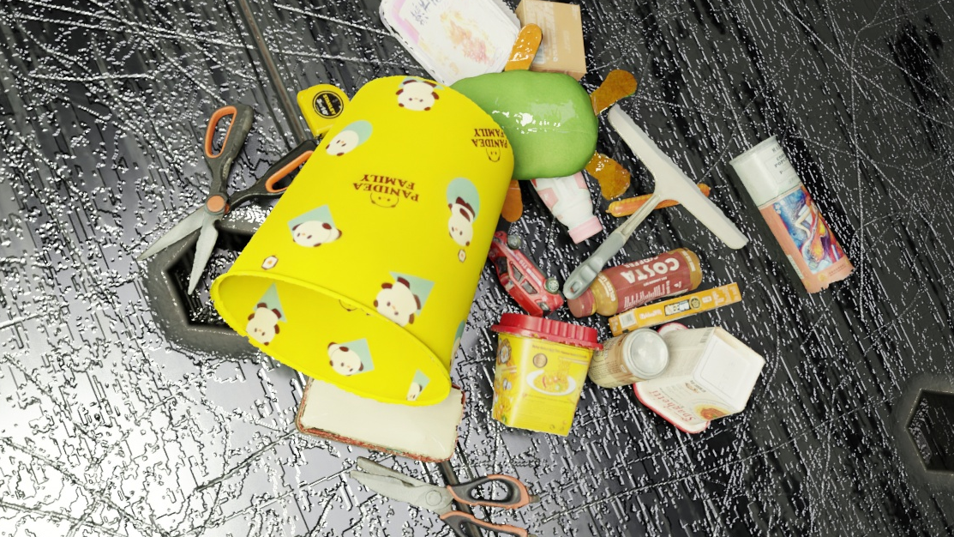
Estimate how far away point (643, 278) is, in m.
0.960
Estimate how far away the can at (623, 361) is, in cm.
92.9
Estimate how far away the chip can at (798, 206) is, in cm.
108.4
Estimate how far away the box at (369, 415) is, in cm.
84.5
